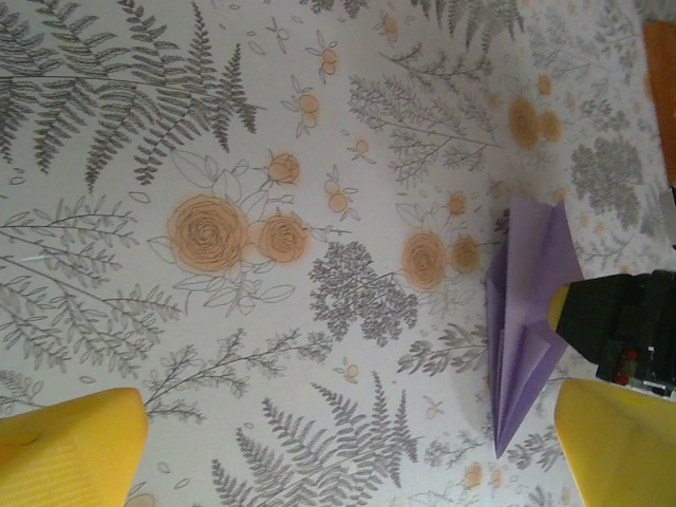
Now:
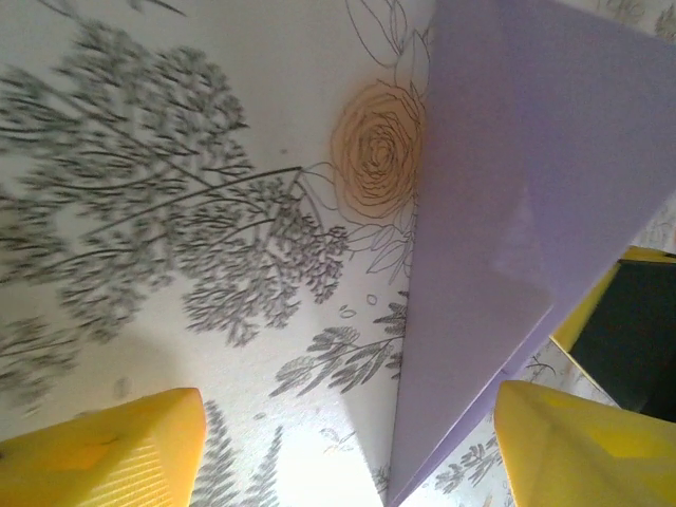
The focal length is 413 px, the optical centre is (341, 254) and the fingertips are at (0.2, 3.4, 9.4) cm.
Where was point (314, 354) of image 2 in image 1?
[412, 353]
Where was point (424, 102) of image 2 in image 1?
[437, 237]
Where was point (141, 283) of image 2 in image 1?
[347, 320]
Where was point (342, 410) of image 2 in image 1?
[432, 386]
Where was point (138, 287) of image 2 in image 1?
[347, 321]
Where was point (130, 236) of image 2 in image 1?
[343, 303]
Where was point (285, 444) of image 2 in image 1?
[408, 399]
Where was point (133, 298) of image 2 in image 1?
[346, 325]
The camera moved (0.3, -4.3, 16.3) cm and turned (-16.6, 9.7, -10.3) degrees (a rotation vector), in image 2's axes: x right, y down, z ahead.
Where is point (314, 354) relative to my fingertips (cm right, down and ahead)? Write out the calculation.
Match in image 1: (412, 353)
Lens distortion: small
Corrected for the turn = (412, 353) rotated by (16.6, -9.7, 10.3) degrees = (333, 236)
Shift in y = 236 - 354 = -118 px
Pixels from centre = 236 - 254 = -18 px
Depth = (focal length * move down - pixels from centre * move ahead) / shift = (413 * (-4.3) - (-18) * 16.3) / (-118) = (-1775.9 - (-293.4)) / (-118) = -1482.5 / (-118) = 12.6 cm
Right of the camera = (x - centre x) * depth / focal length = (314 - 341) * 12.6 / 413 = -0.8 cm
Down from the camera = (y - centre y) * depth / focal length = (354 - 254) * 12.6 / 413 = 3.1 cm
From the fingertips = (right, down, depth) - fingertips = (-0.8, 3.1, 12.6) - (0.2, 3.4, 9.4) = (-1.0, -0.3, 3.2) cm
Between the fingers? no
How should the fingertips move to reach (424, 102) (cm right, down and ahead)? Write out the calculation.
Match in image 1: (437, 237)
Lens distortion: small
Corrected for the turn = (437, 237) rotated by (16.6, -9.7, 10.3) degrees = (381, 127)
Shift in x = 381 - 424 = -43 px
Pixels from centre = 381 - 341 = 40 px
Depth = (focal length * move right - pixels from centre * move ahead) / shift = (413 * 0.3 - 40 * 16.3) / (-43) = (123.9 - 652) / (-43) = -528.1 / (-43) = 12.3 cm
Right of the camera = (x - centre x) * depth / focal length = (424 - 341) * 12.3 / 413 = 2.5 cm
Down from the camera = (y - centre y) * depth / focal length = (102 - 254) * 12.3 / 413 = -4.5 cm
From the fingertips = (right, down, depth) - fingertips = (2.5, -4.5, 12.3) - (0.2, 3.4, 9.4) = (2.3, -7.9, 2.9) cm
Between the fingers? no
